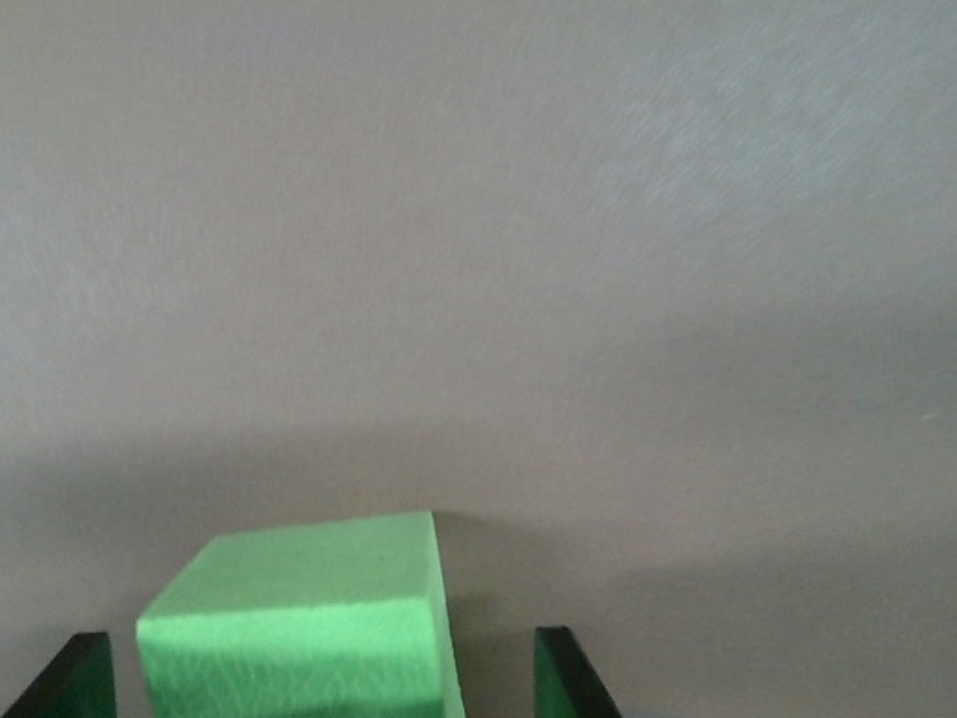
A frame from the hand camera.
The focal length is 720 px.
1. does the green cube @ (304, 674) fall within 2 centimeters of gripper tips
nope
